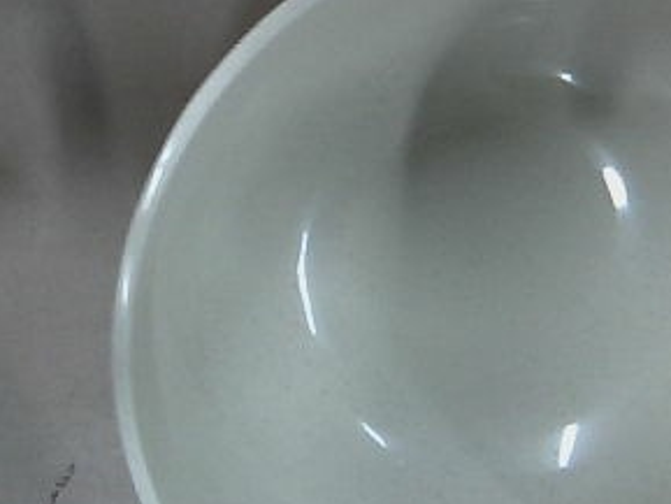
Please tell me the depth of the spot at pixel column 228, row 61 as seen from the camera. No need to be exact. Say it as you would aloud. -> Sixteen centimetres
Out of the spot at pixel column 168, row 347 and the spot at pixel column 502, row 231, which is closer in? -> The spot at pixel column 168, row 347
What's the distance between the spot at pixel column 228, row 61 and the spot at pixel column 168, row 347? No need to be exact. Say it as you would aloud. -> Six centimetres
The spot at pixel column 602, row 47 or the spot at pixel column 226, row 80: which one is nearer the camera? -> The spot at pixel column 226, row 80
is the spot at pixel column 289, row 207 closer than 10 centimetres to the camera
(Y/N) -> N
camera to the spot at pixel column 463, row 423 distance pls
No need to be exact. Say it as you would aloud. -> Twenty-six centimetres
